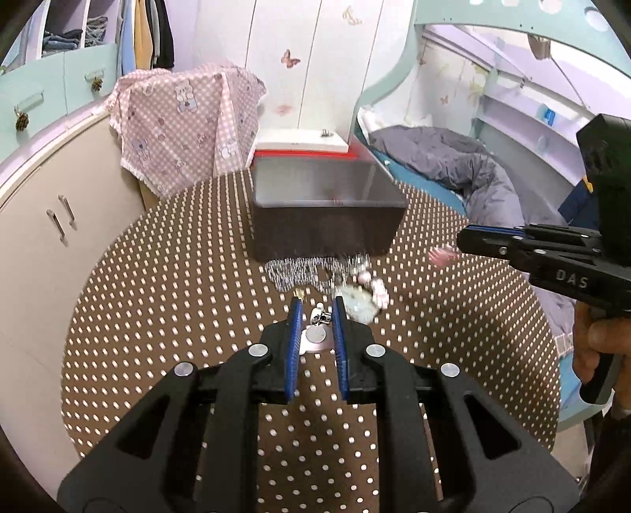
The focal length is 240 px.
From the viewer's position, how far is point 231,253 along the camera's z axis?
0.231 metres

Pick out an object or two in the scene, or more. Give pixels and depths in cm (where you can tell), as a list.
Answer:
- pink checked cloth [185,130]: 74.3 cm
- round dotted table [158,316]: 16.7 cm
- grey duvet [454,162]: 103.2 cm
- dark grey box [327,221]: 21.1 cm
- silver chain [304,272]
- pale watch [357,304]: 20.1 cm

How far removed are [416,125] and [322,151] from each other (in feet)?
2.831

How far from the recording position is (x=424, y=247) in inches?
11.02

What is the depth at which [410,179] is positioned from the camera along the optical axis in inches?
43.01

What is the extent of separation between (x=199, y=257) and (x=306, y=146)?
126.9cm

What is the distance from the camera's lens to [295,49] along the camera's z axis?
3.765ft

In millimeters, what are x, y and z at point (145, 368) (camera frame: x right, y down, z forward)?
(-127, 93, 131)

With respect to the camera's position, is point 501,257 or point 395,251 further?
point 395,251

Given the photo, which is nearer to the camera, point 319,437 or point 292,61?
point 319,437

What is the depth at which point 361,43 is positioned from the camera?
3.807 ft

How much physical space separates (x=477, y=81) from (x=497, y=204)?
60.42 inches

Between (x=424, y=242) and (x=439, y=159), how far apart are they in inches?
41.59

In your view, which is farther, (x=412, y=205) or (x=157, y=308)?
(x=412, y=205)

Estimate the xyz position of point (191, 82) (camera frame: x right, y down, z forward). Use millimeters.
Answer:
(-439, -570, 635)

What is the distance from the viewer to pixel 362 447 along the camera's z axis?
0.118 metres

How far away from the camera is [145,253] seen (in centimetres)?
21.0

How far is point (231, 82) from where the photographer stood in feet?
2.427
